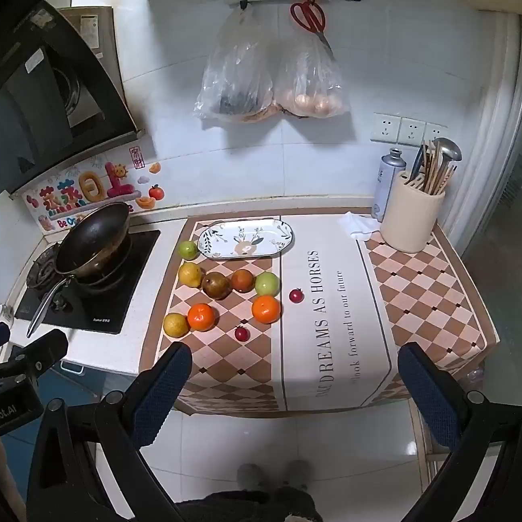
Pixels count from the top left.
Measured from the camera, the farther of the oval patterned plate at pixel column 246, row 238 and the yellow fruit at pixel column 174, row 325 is the oval patterned plate.
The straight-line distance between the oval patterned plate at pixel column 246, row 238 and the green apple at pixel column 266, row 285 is 22 cm.
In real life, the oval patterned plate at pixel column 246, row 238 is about 28 cm long.
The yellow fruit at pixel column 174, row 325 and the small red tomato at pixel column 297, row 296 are 29 cm apart.
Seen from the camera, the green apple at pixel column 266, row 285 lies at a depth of 56 cm.
